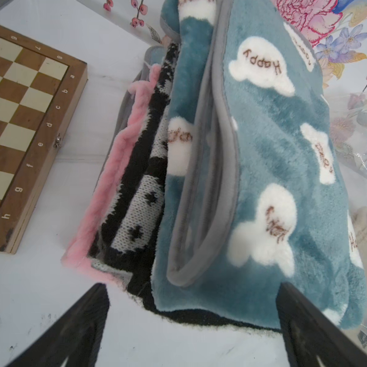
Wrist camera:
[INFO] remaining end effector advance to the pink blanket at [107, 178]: 13.7 cm.
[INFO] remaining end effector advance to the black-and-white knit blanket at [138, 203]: 7.8 cm.
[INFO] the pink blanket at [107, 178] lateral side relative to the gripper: Left.
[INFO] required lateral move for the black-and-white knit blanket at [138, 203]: Left.
